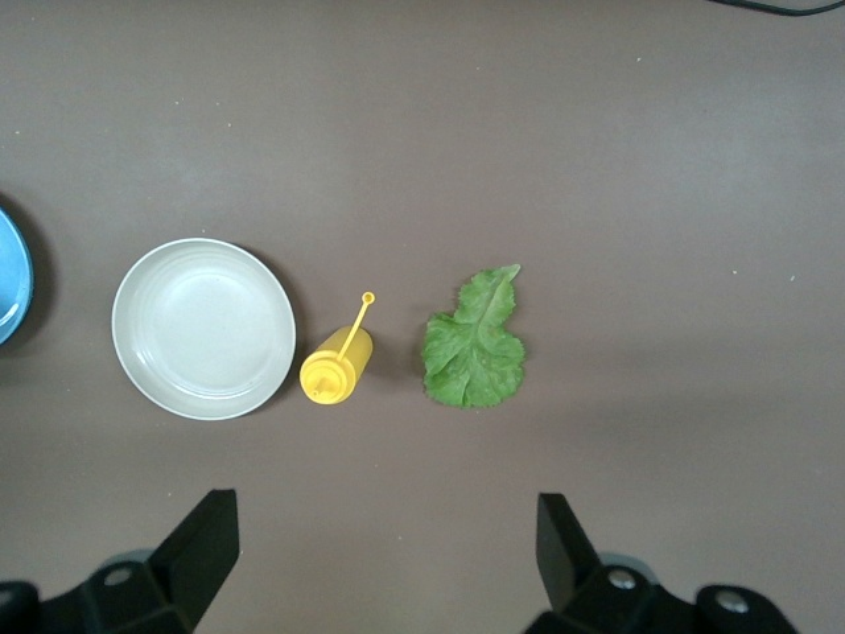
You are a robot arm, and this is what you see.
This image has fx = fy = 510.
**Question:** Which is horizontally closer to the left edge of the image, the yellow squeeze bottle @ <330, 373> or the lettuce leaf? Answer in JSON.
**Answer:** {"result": "the yellow squeeze bottle"}

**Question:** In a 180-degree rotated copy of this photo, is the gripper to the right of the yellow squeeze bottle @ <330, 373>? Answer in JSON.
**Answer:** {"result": "no"}

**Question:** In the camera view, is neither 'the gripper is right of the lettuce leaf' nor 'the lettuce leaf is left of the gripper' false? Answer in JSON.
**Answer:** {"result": "no"}

